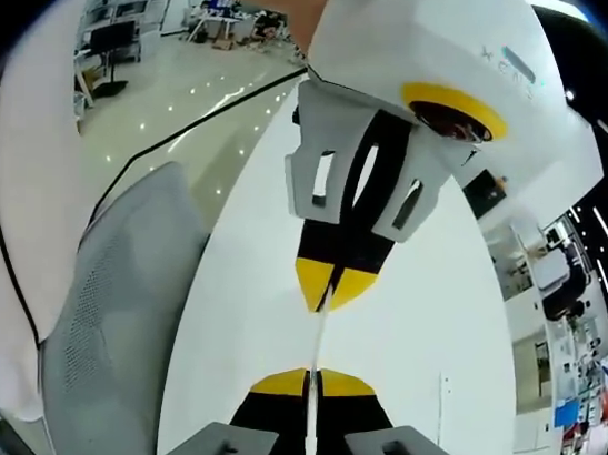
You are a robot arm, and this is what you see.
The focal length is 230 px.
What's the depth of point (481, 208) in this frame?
It's roughly 209.5 centimeters from the lens.
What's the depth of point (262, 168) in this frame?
It's roughly 57.3 centimeters from the lens.
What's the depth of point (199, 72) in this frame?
It's roughly 287.8 centimeters from the lens.
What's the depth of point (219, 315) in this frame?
It's roughly 33.1 centimeters from the lens.
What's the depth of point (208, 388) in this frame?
It's roughly 25.6 centimeters from the lens.
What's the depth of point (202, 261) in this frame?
It's roughly 37.2 centimeters from the lens.
